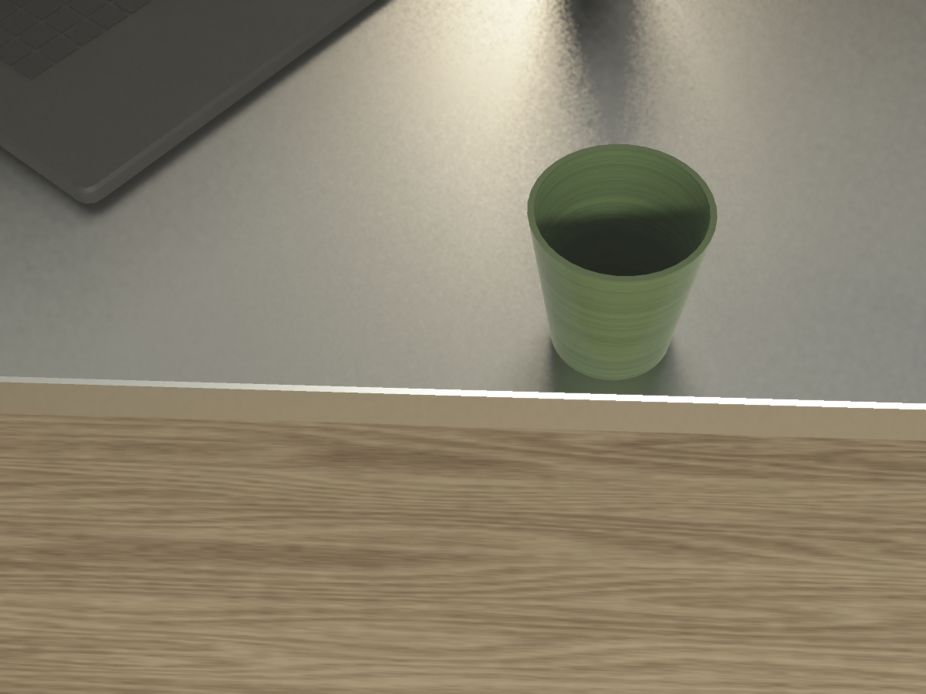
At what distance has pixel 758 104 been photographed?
785 mm

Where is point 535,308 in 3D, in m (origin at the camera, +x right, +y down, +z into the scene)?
(0.037, -0.020, 0.696)

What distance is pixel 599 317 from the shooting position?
61.9cm

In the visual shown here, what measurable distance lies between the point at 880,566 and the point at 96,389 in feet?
3.733

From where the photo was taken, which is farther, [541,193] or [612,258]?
[612,258]

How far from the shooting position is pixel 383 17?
0.841 m

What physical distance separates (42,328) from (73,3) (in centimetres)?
24.5

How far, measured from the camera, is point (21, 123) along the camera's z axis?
77.3 centimetres

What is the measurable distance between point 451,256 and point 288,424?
103.5 centimetres

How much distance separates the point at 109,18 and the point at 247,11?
8.3 cm

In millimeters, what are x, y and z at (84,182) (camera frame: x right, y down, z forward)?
(-204, -89, 743)

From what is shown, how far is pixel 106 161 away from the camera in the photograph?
2.468 feet

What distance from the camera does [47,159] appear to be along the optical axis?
755 mm

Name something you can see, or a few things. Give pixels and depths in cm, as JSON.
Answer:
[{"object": "cup", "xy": [618, 235], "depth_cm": 67.6}]

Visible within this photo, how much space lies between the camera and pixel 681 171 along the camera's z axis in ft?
2.077

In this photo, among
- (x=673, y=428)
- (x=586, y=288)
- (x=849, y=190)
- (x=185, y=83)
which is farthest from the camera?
(x=185, y=83)

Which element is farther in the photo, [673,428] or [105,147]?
[105,147]

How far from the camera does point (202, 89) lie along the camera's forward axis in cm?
78.7
